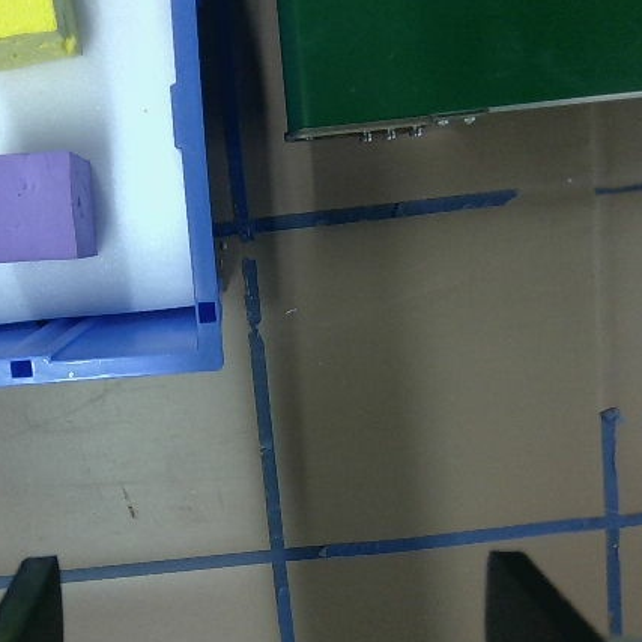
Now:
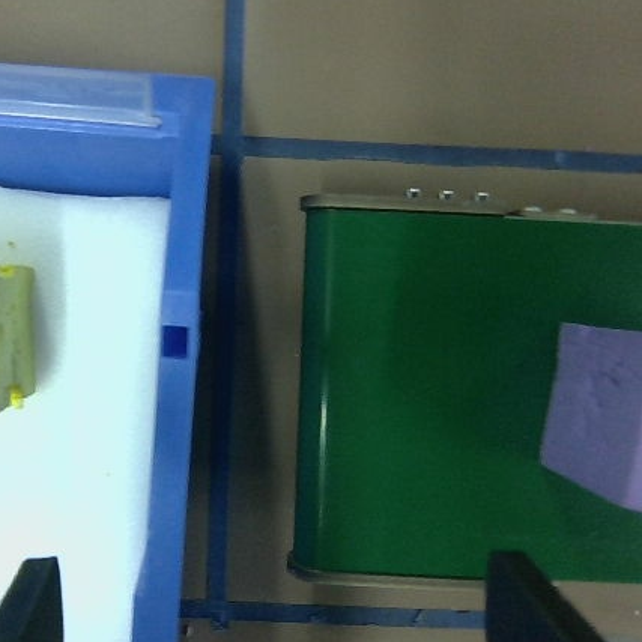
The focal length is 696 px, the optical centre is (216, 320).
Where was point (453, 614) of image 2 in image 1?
[425, 202]
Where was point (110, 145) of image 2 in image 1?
out of view
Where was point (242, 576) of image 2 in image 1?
[259, 197]
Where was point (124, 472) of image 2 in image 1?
[157, 108]
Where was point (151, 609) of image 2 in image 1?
[187, 107]
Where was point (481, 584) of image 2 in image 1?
[427, 118]
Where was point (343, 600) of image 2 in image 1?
[338, 203]
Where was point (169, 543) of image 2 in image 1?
[193, 58]
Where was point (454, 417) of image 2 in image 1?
out of view
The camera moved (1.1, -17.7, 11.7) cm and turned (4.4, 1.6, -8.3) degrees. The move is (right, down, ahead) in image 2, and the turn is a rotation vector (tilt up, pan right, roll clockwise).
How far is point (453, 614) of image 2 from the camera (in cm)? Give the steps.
In image 1: (425, 202)
Lens distortion: small
With the camera's turn undone = (425, 202) rotated by (-4.4, -1.6, 8.3) degrees = (413, 286)
Shift in y = 286 - 614 = -328 px
Pixels from centre = 286 - 320 = -34 px
Depth = (focal length * move down - pixels from centre * move ahead) / shift = (696 * (-17.7) - (-34) * 11.7) / (-328) = (-12319.2 - (-397.8)) / (-328) = -11921.4 / (-328) = 36.3 cm
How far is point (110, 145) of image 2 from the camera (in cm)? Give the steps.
In image 1: out of view, so can't triangulate
Estimated depth ~ 30.0 cm
